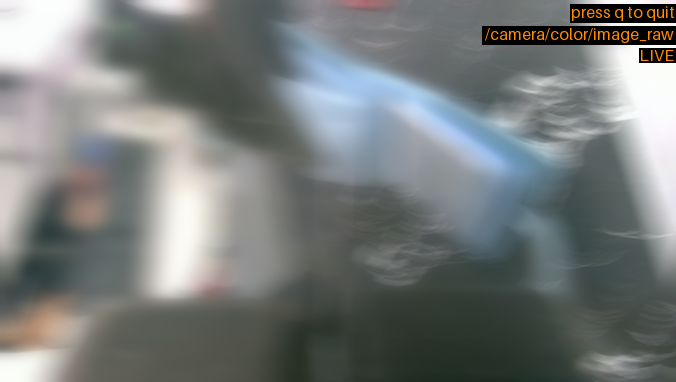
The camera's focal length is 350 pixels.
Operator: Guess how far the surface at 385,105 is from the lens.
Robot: About 6.7 inches from the camera.
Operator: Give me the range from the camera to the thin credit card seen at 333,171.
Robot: 8.3 inches or so.
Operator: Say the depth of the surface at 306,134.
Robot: I'd estimate 8.3 inches.
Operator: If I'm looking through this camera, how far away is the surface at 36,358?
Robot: The surface at 36,358 sits about 63.1 inches away.
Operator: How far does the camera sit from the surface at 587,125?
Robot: Estimated at 6.7 inches.
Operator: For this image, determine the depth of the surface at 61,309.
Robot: Its depth is about 74.8 inches.
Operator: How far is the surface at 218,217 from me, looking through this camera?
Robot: 35.1 inches, roughly.
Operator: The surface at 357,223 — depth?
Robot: It's 13.6 inches away.
